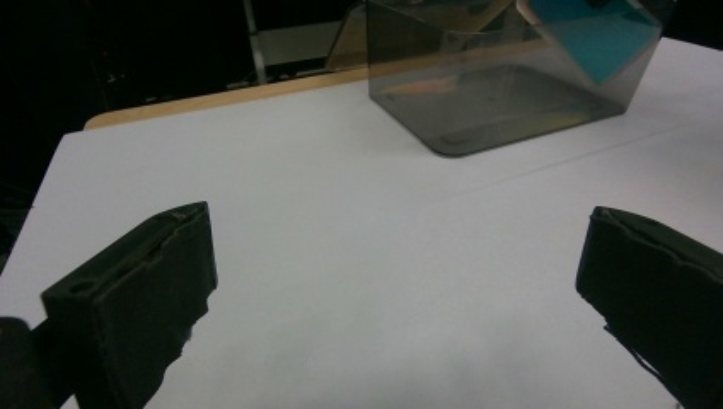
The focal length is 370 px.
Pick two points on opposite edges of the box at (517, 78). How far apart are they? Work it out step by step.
True size ≈ 25.3 cm
Opposite edges: (370, 78), (640, 78)
Apparent size = 640 - 370 = 270 px
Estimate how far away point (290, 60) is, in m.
1.728
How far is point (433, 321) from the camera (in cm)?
19.0
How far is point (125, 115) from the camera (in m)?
0.447
